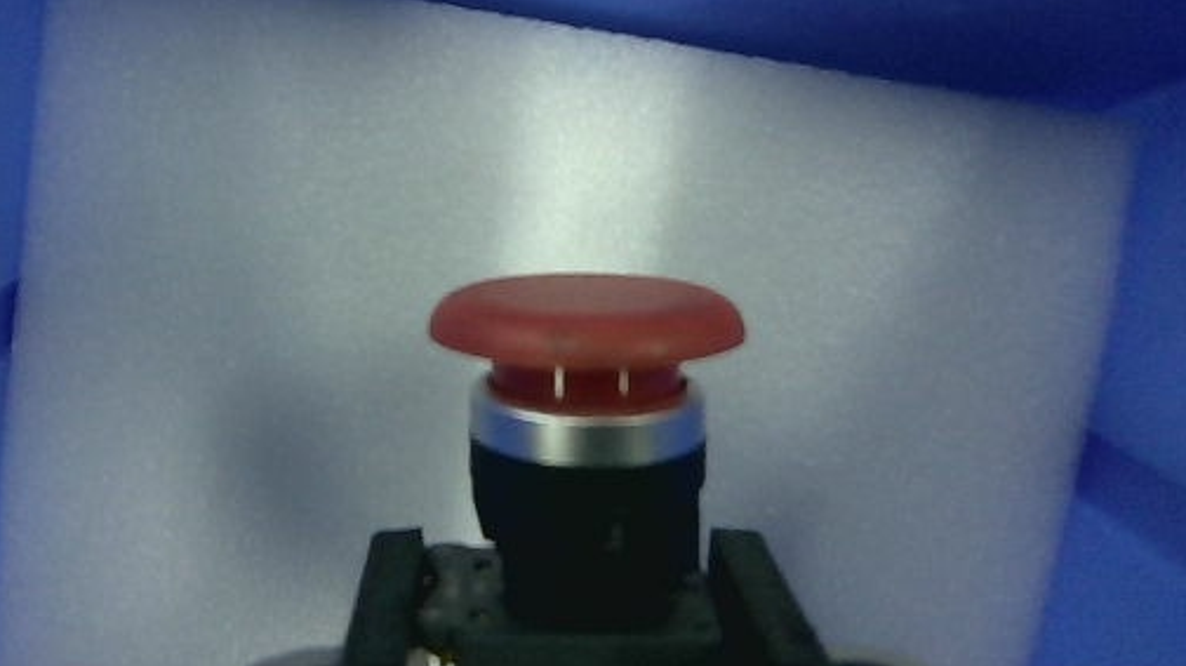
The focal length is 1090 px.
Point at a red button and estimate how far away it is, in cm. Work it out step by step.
Pixel: (577, 342)
Opposite edges: (443, 343), (737, 343)
Size in the image = 737 - 443 = 294 px
Physical size: about 3.9 cm
Distance = focal length * physical size / size in the image = 1090 * 3.9 / 294 = 14.5 cm
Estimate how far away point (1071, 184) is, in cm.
17.7
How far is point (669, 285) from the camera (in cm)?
15.2
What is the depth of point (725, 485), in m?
0.18
